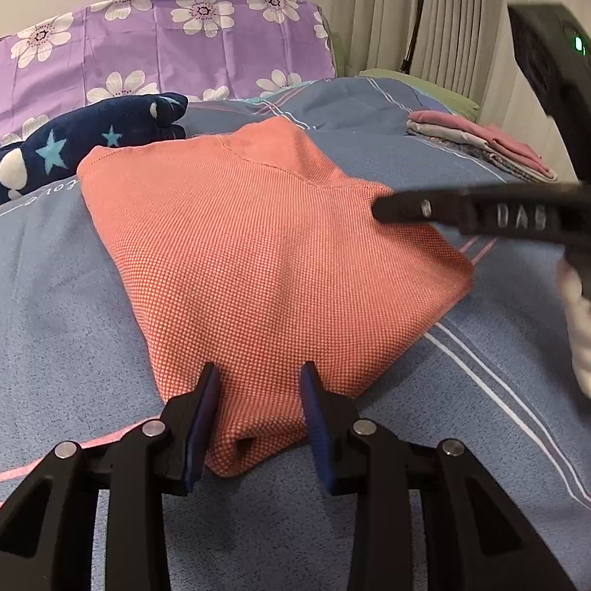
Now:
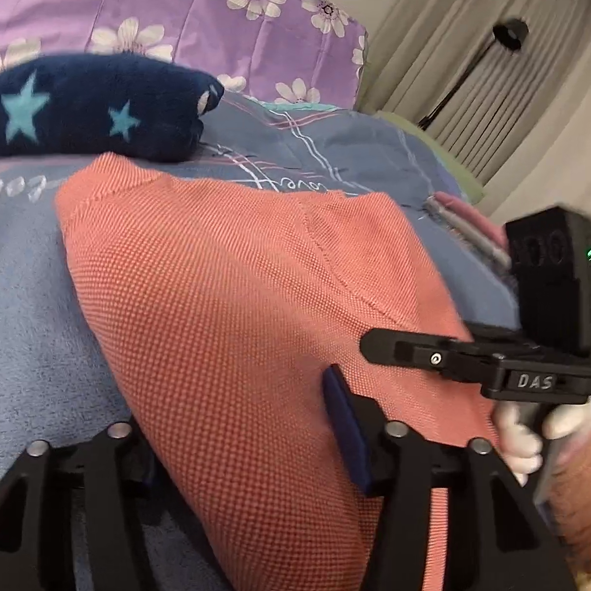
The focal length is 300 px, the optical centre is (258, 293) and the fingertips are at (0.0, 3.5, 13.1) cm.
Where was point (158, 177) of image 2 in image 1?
[125, 149]
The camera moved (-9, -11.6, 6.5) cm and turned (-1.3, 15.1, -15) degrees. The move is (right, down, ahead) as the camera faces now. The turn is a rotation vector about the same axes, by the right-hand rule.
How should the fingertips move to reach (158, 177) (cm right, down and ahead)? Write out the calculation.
Same point in image 1: (125, 149)
Lens distortion: too large to triangulate
Depth by eye: about 12.4 cm
Right of the camera: about -4.6 cm
Down from the camera: about -5.3 cm
From the fingertips = (right, down, depth) - fingertips = (-4.6, -5.3, 12.4) - (0.0, 3.5, 13.1) = (-4.6, -8.8, -0.7) cm
Between the fingers? no
